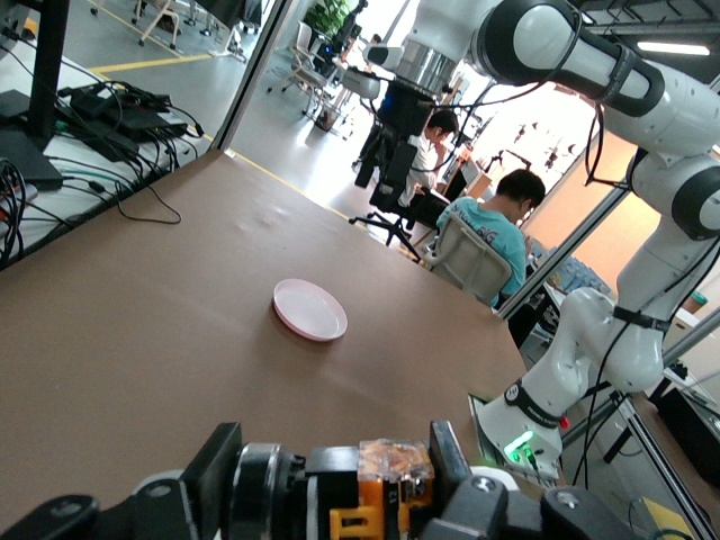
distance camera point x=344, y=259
52.9 inches.

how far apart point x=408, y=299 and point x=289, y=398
25.9 inches.

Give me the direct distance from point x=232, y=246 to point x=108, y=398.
20.5 inches.

